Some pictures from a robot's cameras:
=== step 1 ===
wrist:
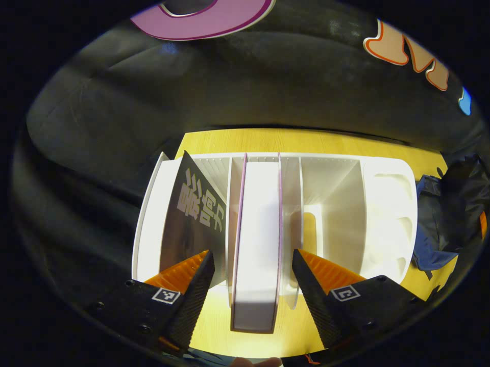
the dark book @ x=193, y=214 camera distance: 15.4 cm
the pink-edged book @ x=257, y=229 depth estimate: 10.6 cm
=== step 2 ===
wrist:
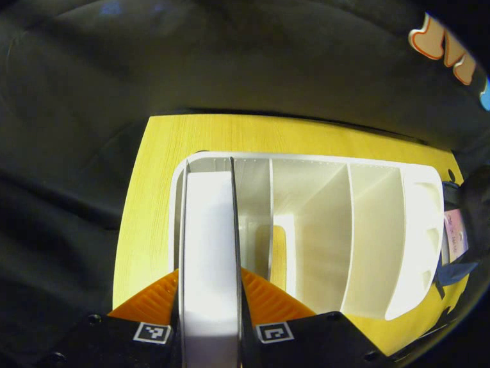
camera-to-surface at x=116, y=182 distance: 44.4 cm
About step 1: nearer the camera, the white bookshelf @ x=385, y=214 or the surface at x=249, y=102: the white bookshelf @ x=385, y=214
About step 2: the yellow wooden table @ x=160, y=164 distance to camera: 36.6 cm
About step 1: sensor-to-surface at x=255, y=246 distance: 10.1 cm
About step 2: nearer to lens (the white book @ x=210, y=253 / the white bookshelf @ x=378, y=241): the white book
